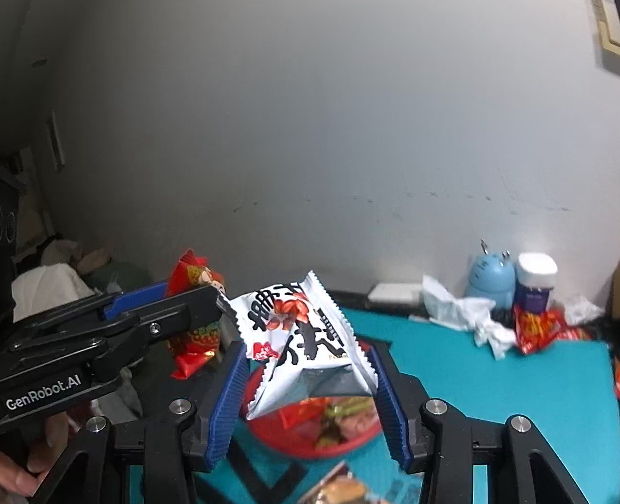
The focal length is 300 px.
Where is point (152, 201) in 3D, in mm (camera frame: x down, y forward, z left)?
(-181, 910, 539)

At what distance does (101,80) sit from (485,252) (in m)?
1.383

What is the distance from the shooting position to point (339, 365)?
9.8 centimetres

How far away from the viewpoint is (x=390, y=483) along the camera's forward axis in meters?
0.229

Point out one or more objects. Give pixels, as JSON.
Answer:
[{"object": "red basket", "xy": [315, 443]}]

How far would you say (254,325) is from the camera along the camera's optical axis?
0.118 m

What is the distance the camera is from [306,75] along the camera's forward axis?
0.482 meters

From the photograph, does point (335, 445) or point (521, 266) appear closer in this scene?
point (335, 445)

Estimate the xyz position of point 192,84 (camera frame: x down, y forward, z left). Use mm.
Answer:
(-425, 619, 291)

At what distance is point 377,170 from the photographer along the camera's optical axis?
1.637 feet

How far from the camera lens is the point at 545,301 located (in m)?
0.358

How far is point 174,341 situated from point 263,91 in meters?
0.551

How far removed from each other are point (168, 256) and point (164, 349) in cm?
37.3

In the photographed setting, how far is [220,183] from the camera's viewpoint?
2.322 feet

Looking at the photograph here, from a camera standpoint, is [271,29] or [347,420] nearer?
[347,420]

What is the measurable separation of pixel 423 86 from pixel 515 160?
18.6 cm

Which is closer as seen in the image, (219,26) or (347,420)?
(347,420)

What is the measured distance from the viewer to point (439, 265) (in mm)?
507
